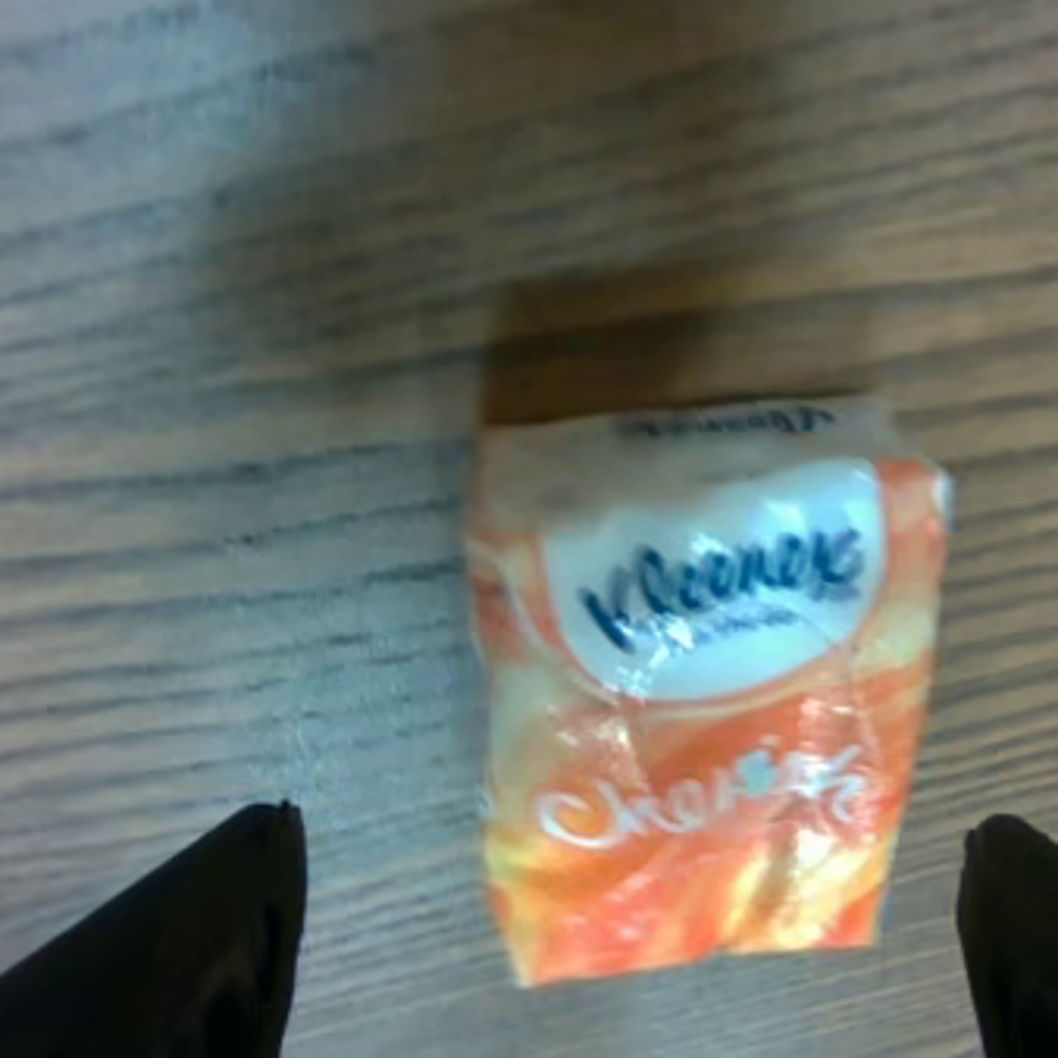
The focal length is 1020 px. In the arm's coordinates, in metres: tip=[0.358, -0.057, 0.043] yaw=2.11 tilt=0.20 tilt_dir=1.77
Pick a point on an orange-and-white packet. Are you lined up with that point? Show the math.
Orange-and-white packet: pixel (705, 543)
Spot straight below the gripper: (610, 751)
Offset right in the picture ≈ 0.010 m
Offset up in the picture ≈ 0.023 m
Picture right, in the arm's axes = (cos(yaw), sin(yaw)) = (cos(2.11), sin(2.11)) = (-0.513, 0.858)
Picture up, in the arm's axes = (-sin(yaw), cos(yaw)) = (-0.858, -0.513)
Move = offset right × picture right + offset up × picture up = 0.010 × (-0.513, 0.858) + 0.023 × (-0.858, -0.513) = (-0.025, -0.003) m
Target = tip + move = (0.358, -0.057) + (-0.025, -0.003) = (0.333, -0.060) m
Distance to move = √((-0.025)² + (-0.003)²) = 0.025 m
Lined up (within 0.02 m)? 0.025 ≥ 0.02, so no
